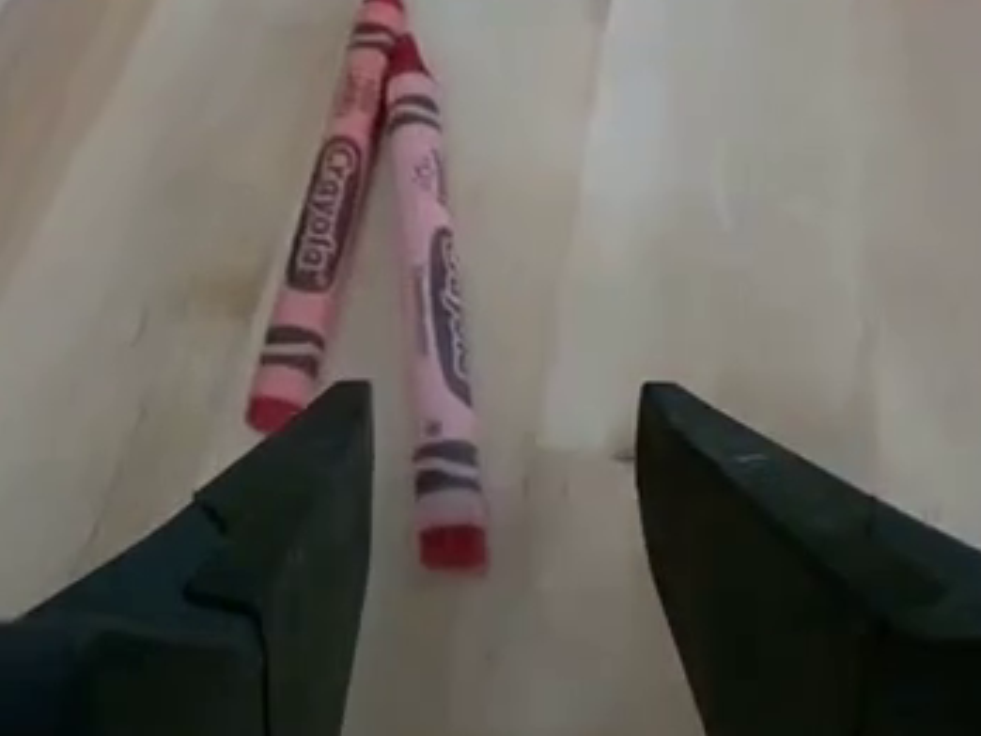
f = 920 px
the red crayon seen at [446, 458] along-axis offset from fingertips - 0.6 cm.
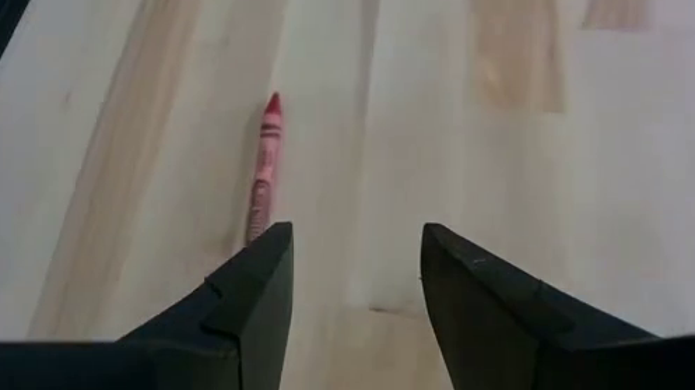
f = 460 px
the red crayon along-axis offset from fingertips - 9.7 cm.
